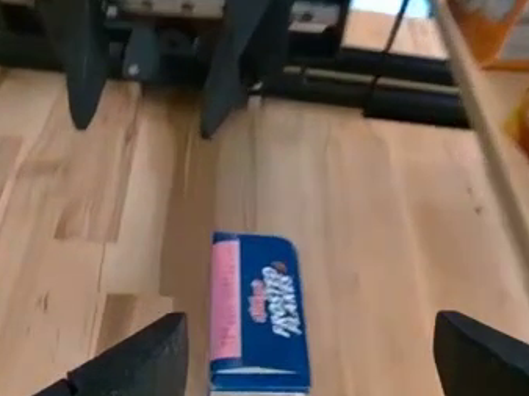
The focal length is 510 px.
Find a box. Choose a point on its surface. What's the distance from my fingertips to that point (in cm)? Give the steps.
Where the fingertips would meet: at (320, 331), depth ≈ 10.9 cm
Box: at (262, 382), depth ≈ 19.5 cm
Ahead = object depth − fingertip depth = 19.5 − 10.9 = 8.6 cm
Right of the fingertips ≈ -1.4 cm
Down from the fingertips ≈ 3.4 cm
Straight-line distance = √(ahead² + right² + down²) = √(8.6² + (-1.4)² + 3.4²) = 9.4 cm
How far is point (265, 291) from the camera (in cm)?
21.2
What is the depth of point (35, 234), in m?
0.358
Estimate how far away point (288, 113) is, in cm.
47.6
